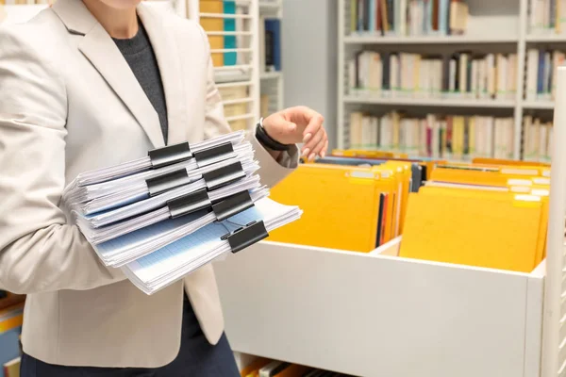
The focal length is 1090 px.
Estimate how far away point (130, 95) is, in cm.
170.7
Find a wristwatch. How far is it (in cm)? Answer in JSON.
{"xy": [269, 139], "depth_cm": 188.1}
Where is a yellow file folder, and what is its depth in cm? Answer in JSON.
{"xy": [474, 229], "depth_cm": 222.7}
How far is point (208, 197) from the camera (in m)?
1.618
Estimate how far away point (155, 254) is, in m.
1.594
